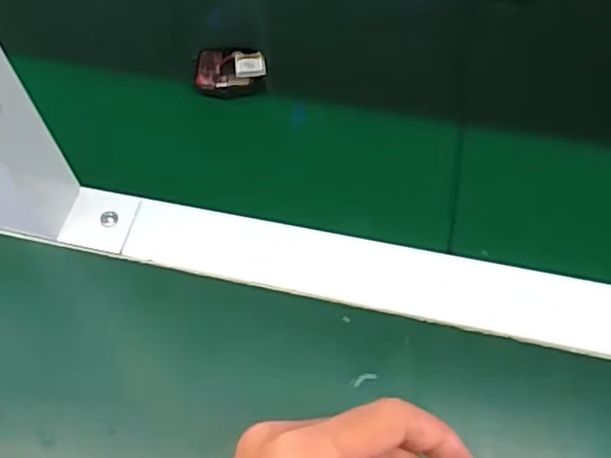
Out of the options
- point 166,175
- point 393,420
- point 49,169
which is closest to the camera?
point 393,420

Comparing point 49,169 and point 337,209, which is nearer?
point 49,169

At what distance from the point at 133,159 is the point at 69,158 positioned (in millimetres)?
41

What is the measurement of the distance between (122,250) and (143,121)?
89 millimetres

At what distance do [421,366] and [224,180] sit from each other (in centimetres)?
17.5

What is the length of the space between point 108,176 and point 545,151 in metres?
0.268

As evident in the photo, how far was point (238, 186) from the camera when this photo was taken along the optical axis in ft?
1.363

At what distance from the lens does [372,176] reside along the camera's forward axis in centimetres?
42.0

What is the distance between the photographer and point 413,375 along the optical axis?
33.4 cm

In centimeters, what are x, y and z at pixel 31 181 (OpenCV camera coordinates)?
(-14.7, -2.6, 32.0)

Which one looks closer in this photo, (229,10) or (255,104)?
(255,104)

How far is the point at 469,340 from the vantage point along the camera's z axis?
0.333 metres

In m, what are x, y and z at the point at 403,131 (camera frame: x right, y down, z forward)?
(0.063, -0.064, 0.415)

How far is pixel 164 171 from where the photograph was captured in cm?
39.9

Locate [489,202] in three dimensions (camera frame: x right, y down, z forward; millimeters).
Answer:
(108, -16, 379)

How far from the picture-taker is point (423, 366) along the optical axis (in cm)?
33.4

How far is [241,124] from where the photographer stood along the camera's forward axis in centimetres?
41.2

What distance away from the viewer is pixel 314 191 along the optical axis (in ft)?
1.386

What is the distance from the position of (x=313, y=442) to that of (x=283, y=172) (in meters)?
0.229

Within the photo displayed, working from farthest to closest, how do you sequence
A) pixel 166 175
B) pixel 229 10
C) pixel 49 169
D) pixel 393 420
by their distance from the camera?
pixel 229 10, pixel 166 175, pixel 49 169, pixel 393 420

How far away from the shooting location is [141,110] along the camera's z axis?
0.389 metres

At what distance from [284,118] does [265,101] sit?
0.017 metres

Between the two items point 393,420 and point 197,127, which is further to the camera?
point 197,127
